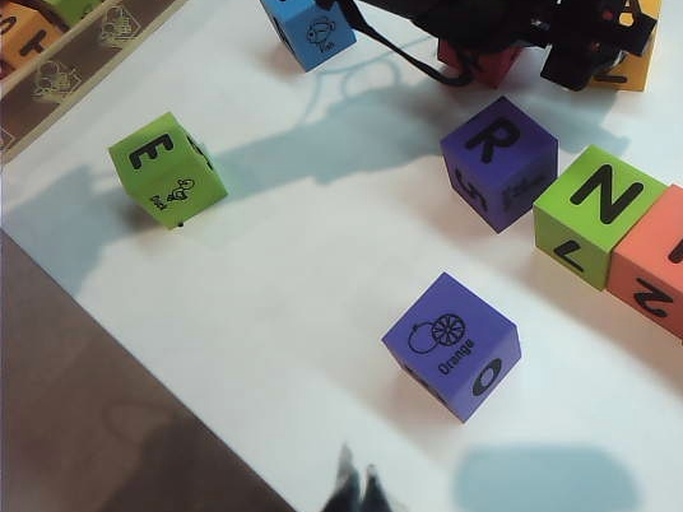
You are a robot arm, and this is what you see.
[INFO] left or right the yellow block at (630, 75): Right.
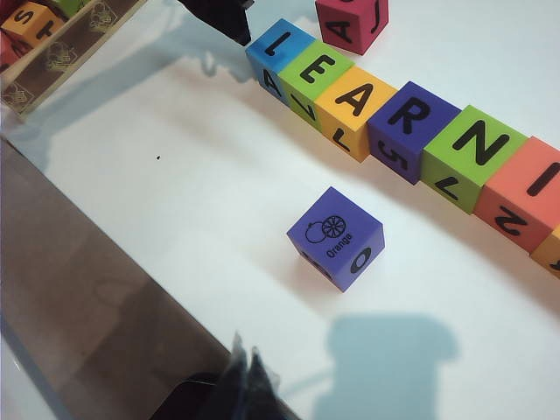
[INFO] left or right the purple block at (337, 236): Right.
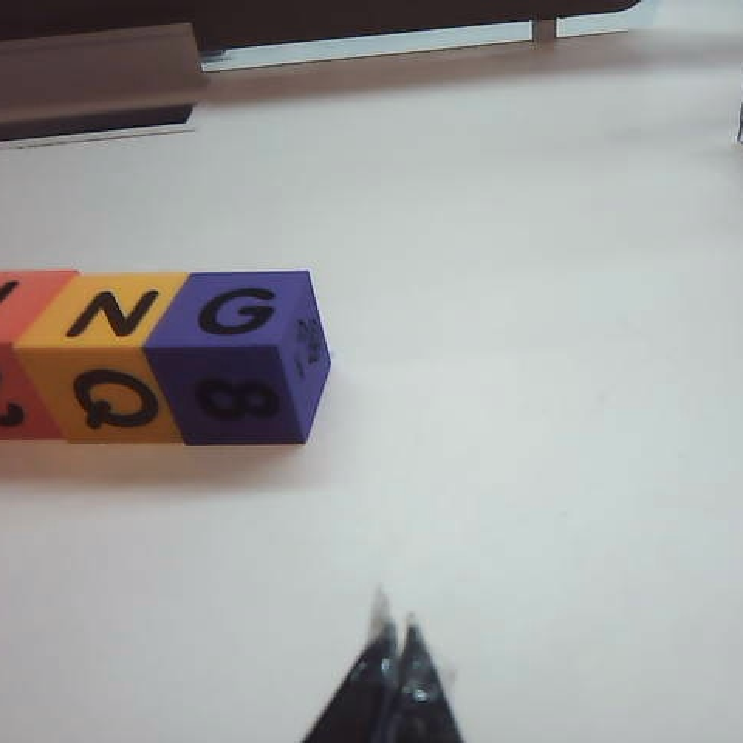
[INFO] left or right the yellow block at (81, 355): Left.
